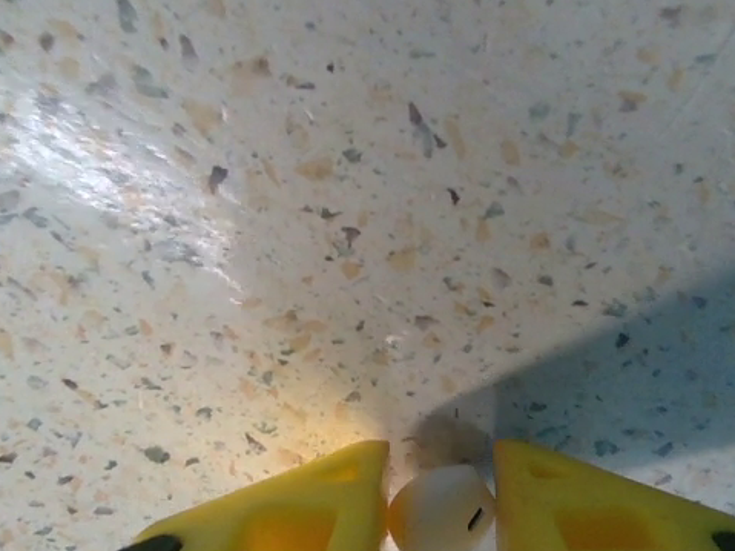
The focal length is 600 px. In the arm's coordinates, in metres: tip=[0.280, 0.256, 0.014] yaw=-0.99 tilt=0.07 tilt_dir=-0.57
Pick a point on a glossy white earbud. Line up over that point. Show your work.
Glossy white earbud: at (435, 516)
Where the gripper would land: (442, 471)
Offset right in the image ~ -0.002 m
Offset up in the image ~ -0.003 m
Image right, in the arm's axes = (cos(yaw), sin(yaw)) = (cos(-0.99), sin(-0.99)) = (0.549, -0.836)
Image up, in the arm's axes = (-sin(yaw), cos(yaw)) = (0.836, 0.549)
Move = offset right * image right + offset up * image up = -0.002 * (0.549, -0.836) + (-0.003) * (0.836, 0.549) = (-0.004, 0.000) m
Target = tip + move = (0.280, 0.256) + (-0.004, 0.000) = (0.276, 0.256) m
Distance to move = sqrt((-0.004)**2 + 0.000**2) = 0.004 m
Already lined up (within 0.02 m)? 0.004 < 0.02, so yes
